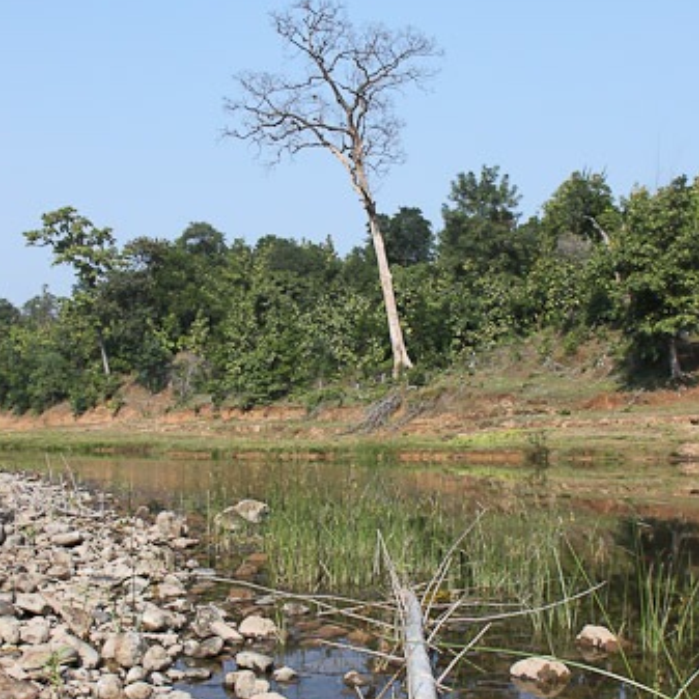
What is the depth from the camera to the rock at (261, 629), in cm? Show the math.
Edge pixels: (238, 626), (280, 631)
True size parallel to the image plane ≈ 37.1 cm
Size in pixels = √((280 − 238)² + (631 − 626)²) = 42 px
Focal length ≈ 940 px
Distance = focal length × true size / size in pixels = 940 × 37.1 / 42 = 830.3 cm
